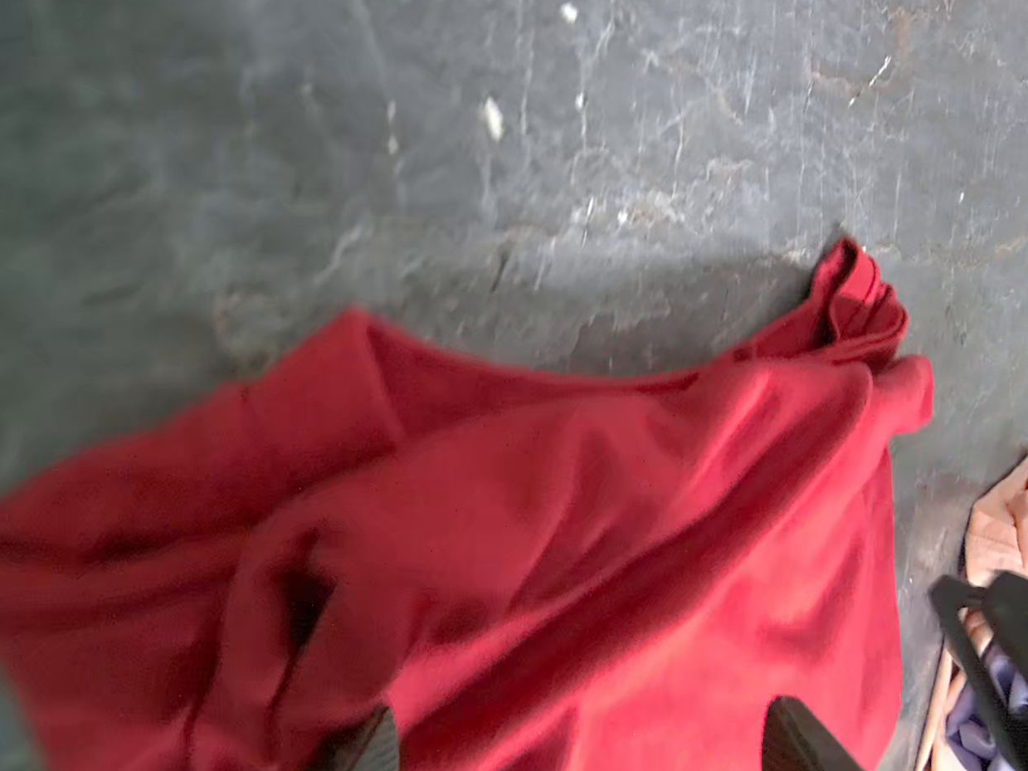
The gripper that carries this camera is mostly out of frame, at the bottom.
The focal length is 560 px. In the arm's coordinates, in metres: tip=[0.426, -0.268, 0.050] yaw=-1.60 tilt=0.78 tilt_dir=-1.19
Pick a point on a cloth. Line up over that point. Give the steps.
Cloth: pixel (557, 563)
Where the gripper would land: (520, 697)
Gap right in the image ~ 0.008 m
Gap up in the image ~ 0.023 m
Image right, in the arm's axes = (cos(yaw), sin(yaw)) = (cos(-1.60), sin(-1.60)) = (-0.029, -1.000)
Image up, in the arm's axes = (-sin(yaw), cos(yaw)) = (1.000, -0.029)
Move = gap right * image right + gap up * image up = 0.008 * (-0.029, -1.000) + 0.023 * (1.000, -0.029) = (0.023, -0.009) m
Goal = tip + move = (0.426, -0.268) + (0.023, -0.009) = (0.449, -0.277) m
Length of the move = sqrt(0.023**2 + (-0.009)**2) = 0.025 m
Already lined up (within 0.02 m)? 0.025 >= 0.02, so no
